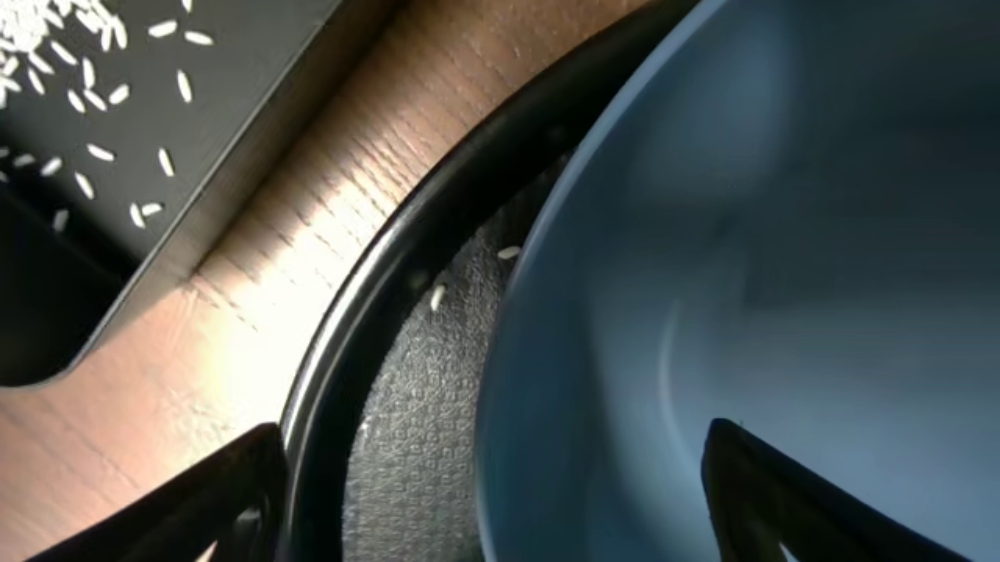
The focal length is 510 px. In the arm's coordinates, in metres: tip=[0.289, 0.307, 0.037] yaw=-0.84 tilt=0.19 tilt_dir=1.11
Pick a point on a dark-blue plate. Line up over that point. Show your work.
Dark-blue plate: at (750, 234)
Where the gripper would land: (494, 464)
Offset right in the image ≈ 0.055 m
Offset up in the image ≈ 0.038 m
Image right, in the arm's axes = (cos(yaw), sin(yaw)) = (cos(-0.84), sin(-0.84)) = (0.667, -0.745)
Image up, in the arm's axes = (-sin(yaw), cos(yaw)) = (0.745, 0.667)
Move = offset right * image right + offset up * image up = 0.055 * (0.667, -0.745) + 0.038 * (0.745, 0.667) = (0.065, -0.016) m
New position = tip + move = (0.289, 0.307) + (0.065, -0.016) = (0.354, 0.291) m
Length of the move = sqrt(0.065^2 + (-0.016)^2) = 0.067 m
Lined up before moving (within 0.02 m)? 0.067 >= 0.02, so no
